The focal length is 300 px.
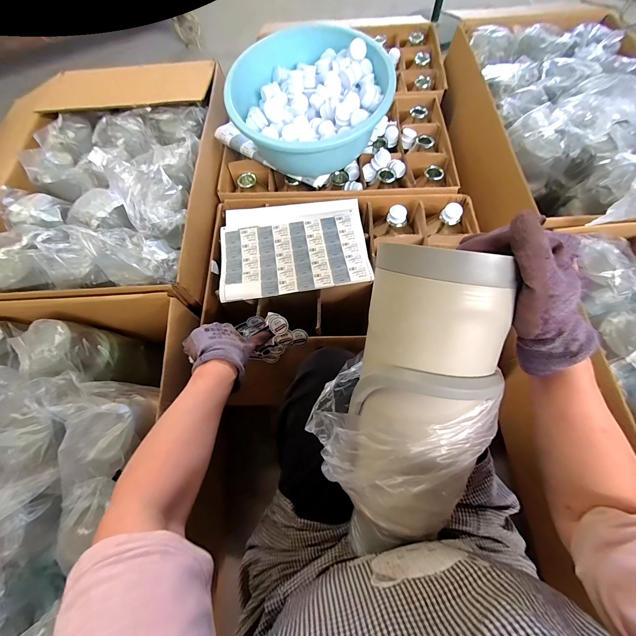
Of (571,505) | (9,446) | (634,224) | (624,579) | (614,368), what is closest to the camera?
(624,579)

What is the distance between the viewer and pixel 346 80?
0.660 meters

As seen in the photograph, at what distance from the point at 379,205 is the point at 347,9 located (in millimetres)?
1863

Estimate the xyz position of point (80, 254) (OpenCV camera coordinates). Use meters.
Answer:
(-0.474, -0.128, 0.597)

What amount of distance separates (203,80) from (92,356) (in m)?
0.731

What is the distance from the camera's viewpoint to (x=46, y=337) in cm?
51.6

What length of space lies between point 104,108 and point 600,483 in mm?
1170

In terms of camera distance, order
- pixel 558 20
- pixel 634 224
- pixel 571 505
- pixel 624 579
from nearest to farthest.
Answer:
pixel 624 579 < pixel 571 505 < pixel 634 224 < pixel 558 20

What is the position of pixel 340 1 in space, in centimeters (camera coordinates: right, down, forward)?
(12.9, -185.6, 175.3)

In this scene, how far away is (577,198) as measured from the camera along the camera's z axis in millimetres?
665

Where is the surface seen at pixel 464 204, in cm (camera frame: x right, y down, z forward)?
(34.3, -26.6, 70.0)

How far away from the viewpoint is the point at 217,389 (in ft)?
1.325

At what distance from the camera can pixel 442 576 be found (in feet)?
0.781

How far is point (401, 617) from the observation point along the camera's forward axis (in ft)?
0.697

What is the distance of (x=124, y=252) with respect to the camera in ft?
1.861

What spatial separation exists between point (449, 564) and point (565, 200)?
803 millimetres

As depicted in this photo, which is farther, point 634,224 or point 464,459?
point 634,224

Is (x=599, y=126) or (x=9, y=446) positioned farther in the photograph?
(x=599, y=126)

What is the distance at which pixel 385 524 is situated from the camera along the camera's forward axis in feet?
1.042

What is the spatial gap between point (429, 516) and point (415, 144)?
829 mm

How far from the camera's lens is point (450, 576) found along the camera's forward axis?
0.236 meters

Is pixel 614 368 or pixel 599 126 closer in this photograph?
pixel 614 368

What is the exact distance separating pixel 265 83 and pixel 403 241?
0.521m
